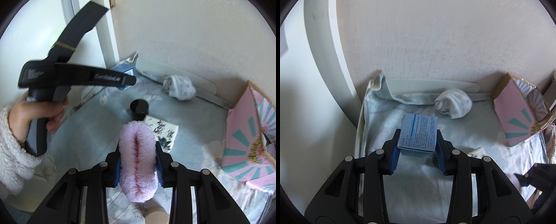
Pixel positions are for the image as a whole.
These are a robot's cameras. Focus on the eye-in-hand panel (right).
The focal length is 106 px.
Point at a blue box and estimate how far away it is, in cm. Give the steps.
Pixel: (419, 133)
Opposite edges: (400, 130), (436, 135)
Span in pixels = sqrt((436 - 400)^2 + (135 - 130)^2) = 36 px
Physical span ≈ 3.6 cm
Depth = focal length * physical span / span in pixels = 106 * 3.6 / 36 = 10.6 cm
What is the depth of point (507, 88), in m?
0.207
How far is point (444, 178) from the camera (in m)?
0.143
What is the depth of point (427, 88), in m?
0.235
